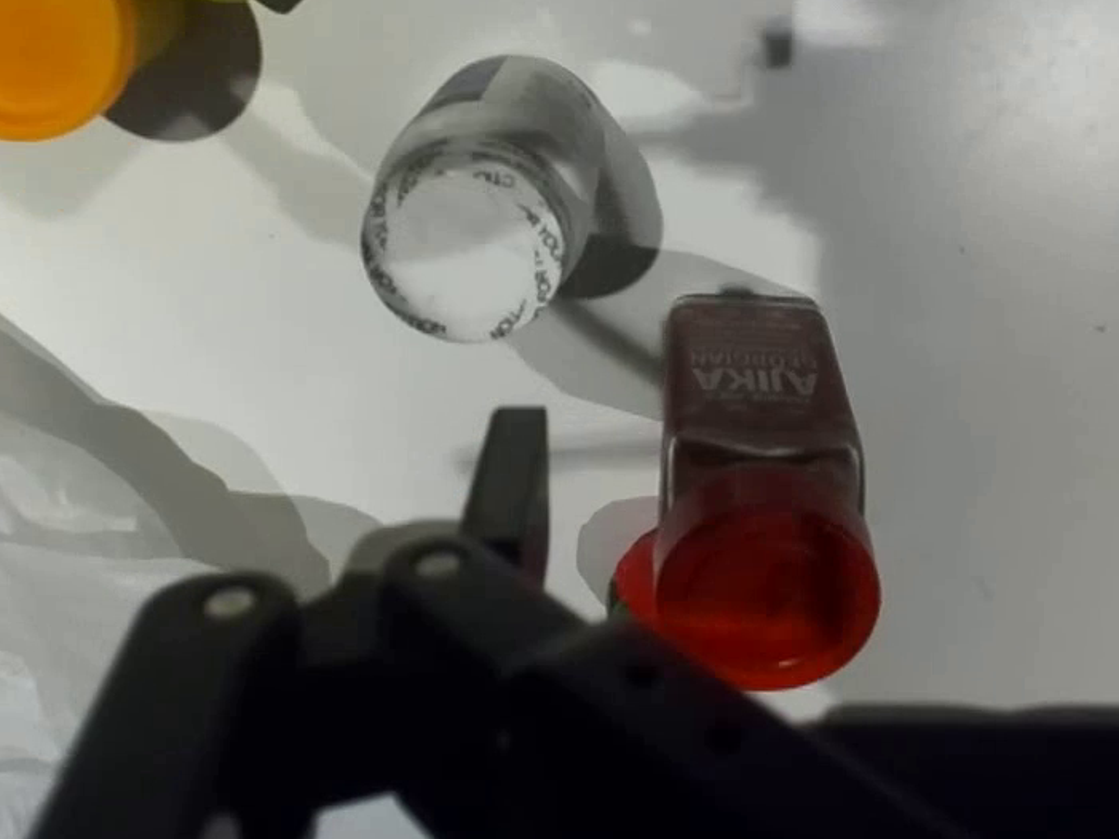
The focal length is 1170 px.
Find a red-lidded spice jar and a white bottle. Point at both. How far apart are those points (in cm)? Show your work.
Red-lidded spice jar: pixel (762, 598), depth: about 22.6 cm
White bottle: pixel (479, 220), depth: about 22.3 cm
Difference across the image: about 9.1 cm
Depth difference = 22.6 - 22.3 = 0.3 cm
Straight-line distance = sqrt(difference across the image^2 + depth difference^2) = sqrt(9.1^2 + 0.3^2) = 9.1 cm
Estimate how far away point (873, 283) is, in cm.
31.5
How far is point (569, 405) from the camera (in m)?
0.332
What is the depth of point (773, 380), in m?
0.263
